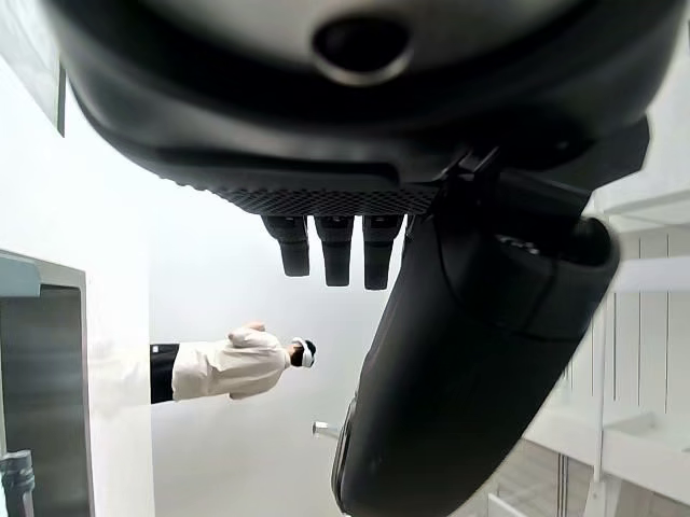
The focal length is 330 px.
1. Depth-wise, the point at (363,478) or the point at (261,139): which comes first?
That's the point at (261,139).
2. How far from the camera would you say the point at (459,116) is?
About 0.052 meters from the camera.
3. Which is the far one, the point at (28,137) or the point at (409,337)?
The point at (28,137) is the more distant one.
